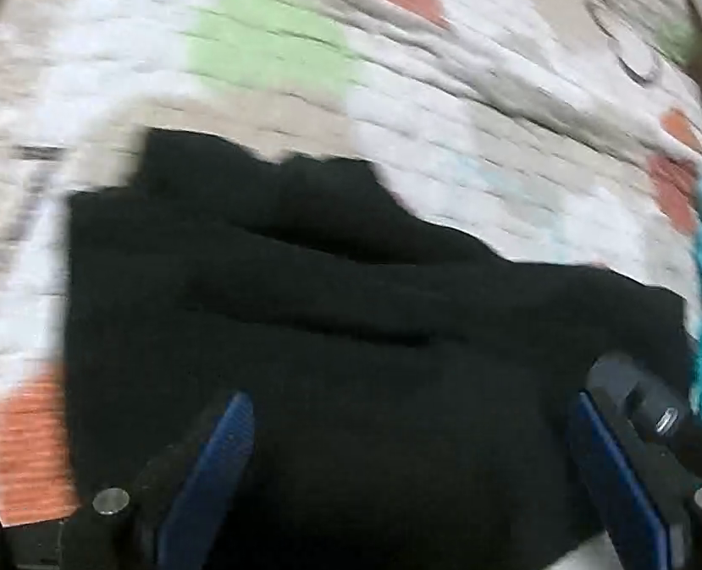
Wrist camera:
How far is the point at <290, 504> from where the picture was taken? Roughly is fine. In camera coordinates, the point at <290, 504> has a depth of 7 inches.
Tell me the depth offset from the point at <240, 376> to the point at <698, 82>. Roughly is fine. The depth gap between the point at <240, 376> and the farther point at <698, 82> is 14 inches.
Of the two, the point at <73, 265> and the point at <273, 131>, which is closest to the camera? For the point at <73, 265> versus the point at <273, 131>, closer to the camera is the point at <73, 265>.
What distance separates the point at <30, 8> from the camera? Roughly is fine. The camera sees the point at <30, 8> at a depth of 8 inches.
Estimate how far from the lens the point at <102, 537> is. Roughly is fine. Along the camera's viewing axis, the point at <102, 537> is 3 inches out.
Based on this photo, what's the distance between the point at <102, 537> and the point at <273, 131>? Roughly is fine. The point at <102, 537> and the point at <273, 131> sit about 8 inches from each other.
